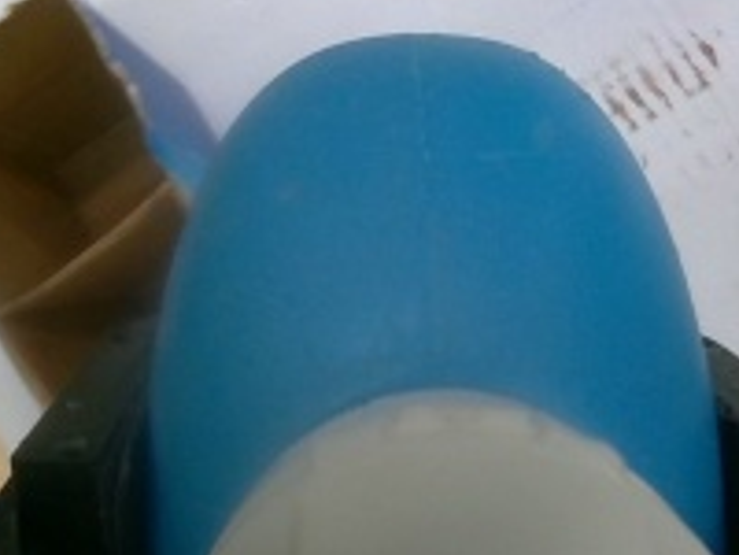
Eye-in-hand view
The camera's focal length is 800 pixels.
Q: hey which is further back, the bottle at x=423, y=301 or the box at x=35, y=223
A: The box
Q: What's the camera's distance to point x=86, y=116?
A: 44.1 centimeters
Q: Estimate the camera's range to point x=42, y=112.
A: 40.8 centimeters
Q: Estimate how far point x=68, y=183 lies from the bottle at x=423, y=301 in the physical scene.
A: 45.1 centimeters
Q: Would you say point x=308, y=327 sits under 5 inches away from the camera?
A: Yes
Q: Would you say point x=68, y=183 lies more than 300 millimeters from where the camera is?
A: Yes
